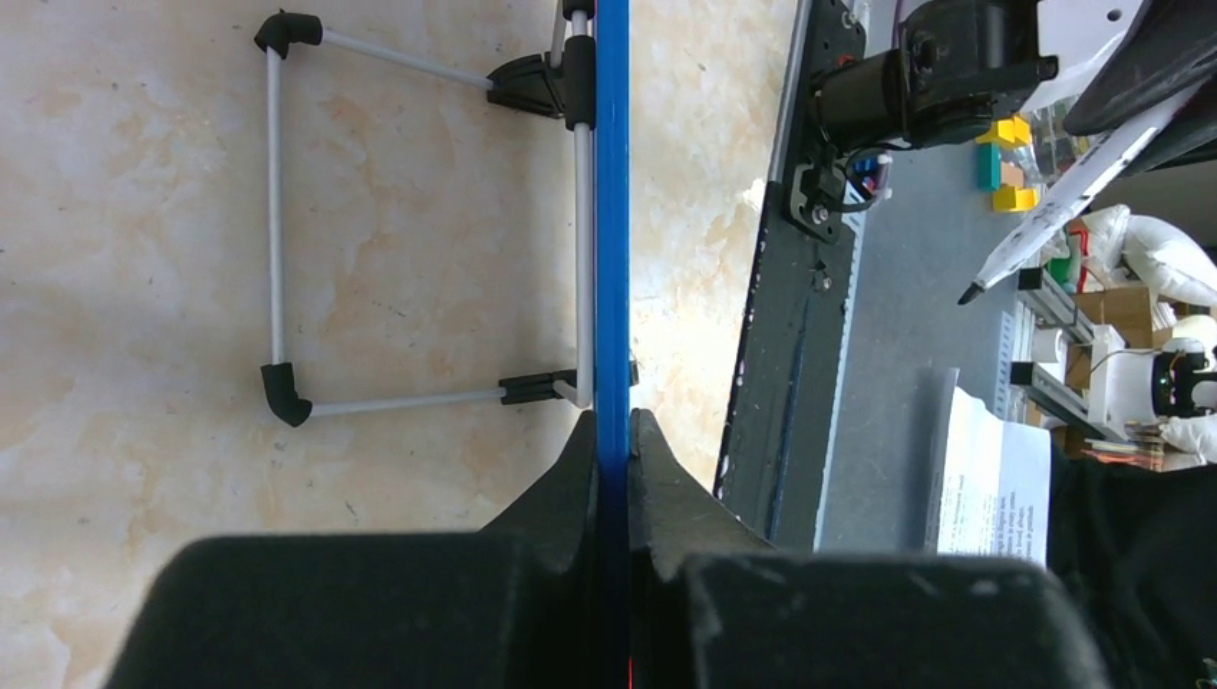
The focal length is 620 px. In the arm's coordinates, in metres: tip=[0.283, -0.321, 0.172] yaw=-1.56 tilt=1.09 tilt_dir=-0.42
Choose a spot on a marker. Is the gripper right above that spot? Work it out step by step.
Marker: at (1104, 161)
Spot straight below the gripper: (395, 407)
Error right in the picture ≈ 0.107 m
Error up in the picture ≈ 0.069 m
Picture right, in the arm's axes = (cos(yaw), sin(yaw)) = (cos(-1.56), sin(-1.56)) = (0.011, -1.000)
Picture up, in the arm's axes = (-sin(yaw), cos(yaw)) = (1.000, 0.011)
Move = error right × picture right + error up × picture up = 0.107 × (0.011, -1.000) + 0.069 × (1.000, 0.011) = (0.070, -0.106) m
Goal = tip + move = (0.283, -0.321) + (0.070, -0.106) = (0.353, -0.427) m
Distance to move = √(0.070² + (-0.106)²) = 0.127 m
Lined up (within 0.02 m)? 0.127 ≥ 0.02, so no
